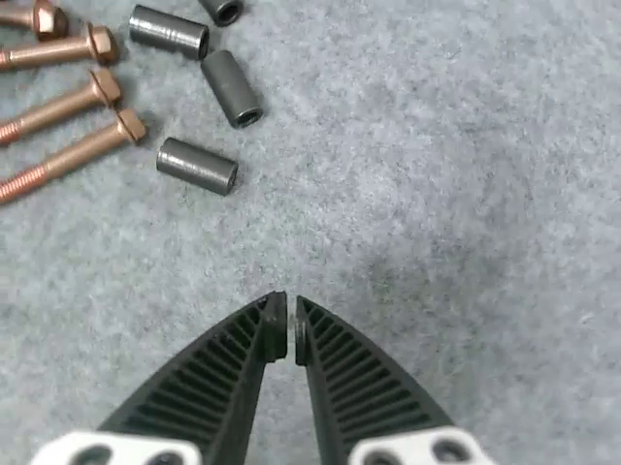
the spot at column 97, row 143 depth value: 19.8 cm
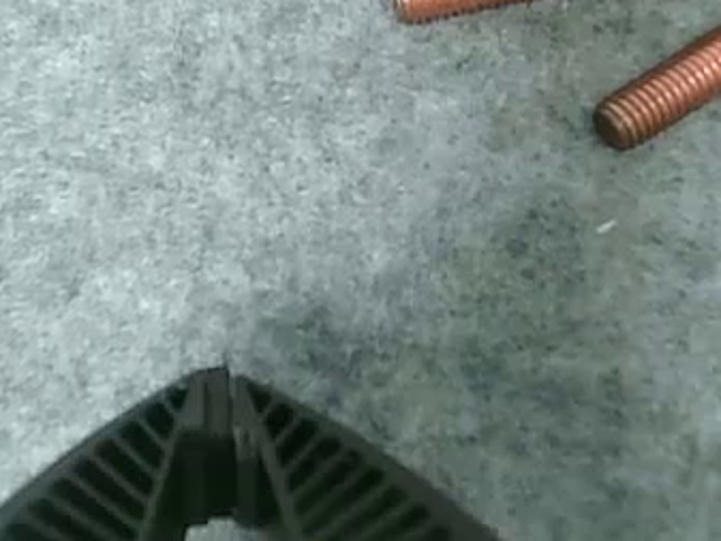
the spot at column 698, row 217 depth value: 16.3 cm
